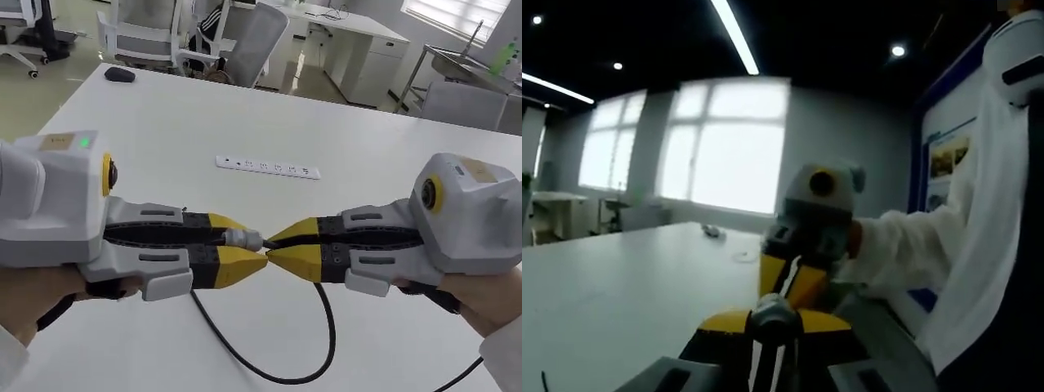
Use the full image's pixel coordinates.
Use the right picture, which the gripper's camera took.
Would you say the point at 739,292 sits under 50cm away from the camera?
Answer: nope
i need the depth for the gland at 775,314
Reply in plain English.
Answer: The camera sees the gland at 775,314 at a depth of 8.5cm.
Along the viewing direction, how far away is the point at 802,189? Reply in plain English.
Answer: As far as I can tell, the point at 802,189 is 22.8cm from the camera.
How far is the point at 690,295 from where the picture was taken? Reply in plain English.
Answer: The range from the camera to the point at 690,295 is 61.4cm.
quick q: the point at 904,266 under 12cm from the cam?
Answer: nope
Need depth of the point at 664,332 from the camera. Reply in plain English.
Answer: The distance between the camera and the point at 664,332 comes out to 38.6cm.
